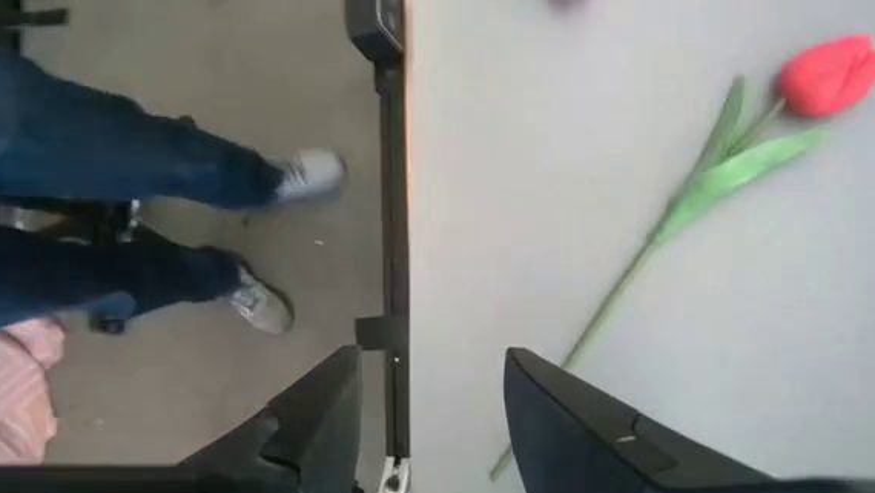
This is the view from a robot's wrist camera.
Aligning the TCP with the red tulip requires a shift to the right.
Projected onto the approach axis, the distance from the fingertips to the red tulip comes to 18.1 cm.
